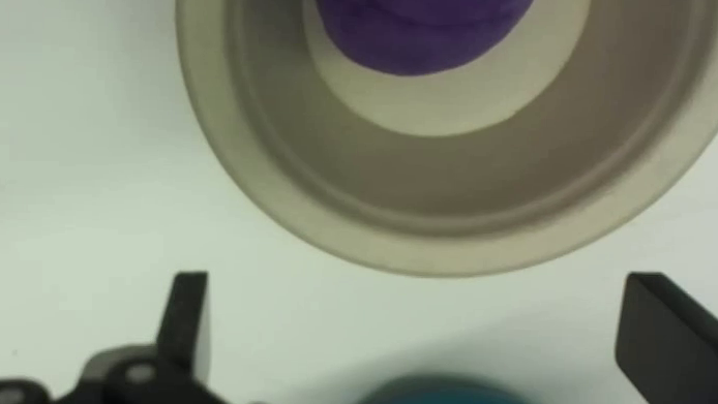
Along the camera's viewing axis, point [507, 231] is 244 mm out.
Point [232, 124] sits 218 mm from the camera.
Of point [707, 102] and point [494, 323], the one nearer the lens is point [707, 102].
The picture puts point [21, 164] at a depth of 257 mm.
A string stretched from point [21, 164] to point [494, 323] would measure 188 mm.
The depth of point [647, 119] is 237 mm.
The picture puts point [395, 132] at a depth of 260 mm.
